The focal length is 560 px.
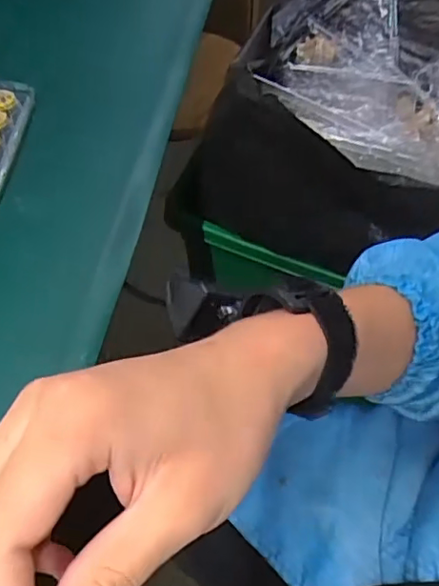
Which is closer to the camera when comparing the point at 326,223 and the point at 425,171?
the point at 326,223

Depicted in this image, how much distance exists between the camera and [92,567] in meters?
0.170

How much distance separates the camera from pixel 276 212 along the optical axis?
55.6cm

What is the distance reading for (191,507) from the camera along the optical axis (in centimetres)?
18.3

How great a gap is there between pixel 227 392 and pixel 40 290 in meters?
0.225

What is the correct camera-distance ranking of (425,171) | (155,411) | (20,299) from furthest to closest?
(425,171) > (20,299) > (155,411)

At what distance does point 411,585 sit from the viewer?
34.8 centimetres

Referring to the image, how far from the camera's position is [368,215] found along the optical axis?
501 millimetres

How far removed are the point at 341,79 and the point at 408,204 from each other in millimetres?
302

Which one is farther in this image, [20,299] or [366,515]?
[366,515]

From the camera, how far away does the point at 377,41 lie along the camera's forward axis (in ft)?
2.492

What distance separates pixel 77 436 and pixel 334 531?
1.086 ft

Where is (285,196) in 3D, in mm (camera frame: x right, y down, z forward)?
(59, -87, 534)

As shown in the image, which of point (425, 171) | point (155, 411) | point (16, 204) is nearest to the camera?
point (155, 411)

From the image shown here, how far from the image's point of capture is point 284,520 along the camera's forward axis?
44.5 centimetres

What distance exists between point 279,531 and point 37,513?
1.073 ft

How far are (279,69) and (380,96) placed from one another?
0.130 meters

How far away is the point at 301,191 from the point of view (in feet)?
1.701

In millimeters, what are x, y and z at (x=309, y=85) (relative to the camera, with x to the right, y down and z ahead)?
(105, -248, 708)

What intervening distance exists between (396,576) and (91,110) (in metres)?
0.933

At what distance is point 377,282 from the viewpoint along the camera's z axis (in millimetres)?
315

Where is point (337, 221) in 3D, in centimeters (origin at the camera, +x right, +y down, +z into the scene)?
(10.5, -6.3, 52.8)
